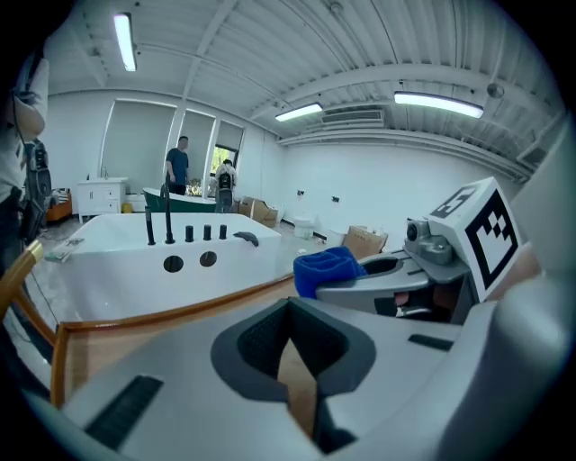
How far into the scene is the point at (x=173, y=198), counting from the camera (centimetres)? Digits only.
165.5
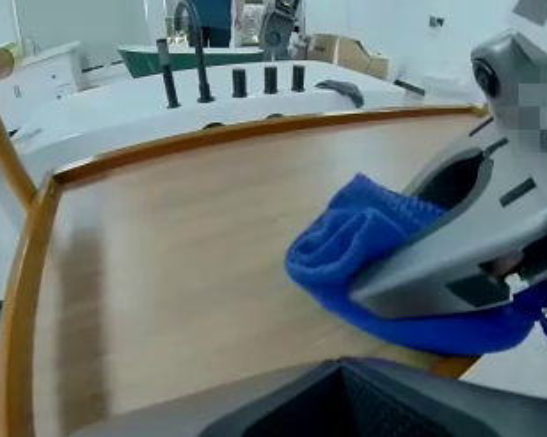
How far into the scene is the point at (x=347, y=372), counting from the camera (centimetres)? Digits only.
9.3
